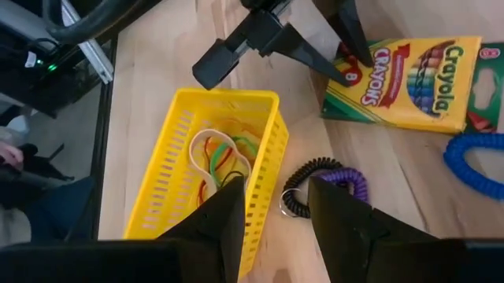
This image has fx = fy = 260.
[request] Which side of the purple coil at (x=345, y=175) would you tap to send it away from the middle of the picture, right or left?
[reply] left
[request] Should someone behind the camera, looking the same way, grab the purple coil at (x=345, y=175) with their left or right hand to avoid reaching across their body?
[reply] right
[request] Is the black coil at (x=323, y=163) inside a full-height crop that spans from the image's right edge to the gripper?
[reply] yes
